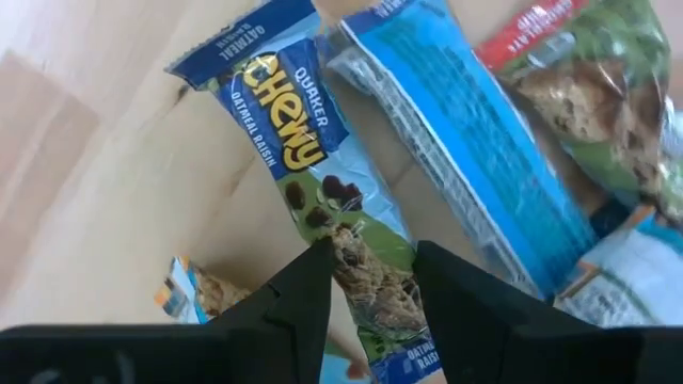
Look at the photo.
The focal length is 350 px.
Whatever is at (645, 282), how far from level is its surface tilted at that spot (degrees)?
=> about 4°
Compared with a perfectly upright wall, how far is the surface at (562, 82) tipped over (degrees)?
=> about 71°
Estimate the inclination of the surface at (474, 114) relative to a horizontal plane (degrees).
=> about 15°
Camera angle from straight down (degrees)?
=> about 10°
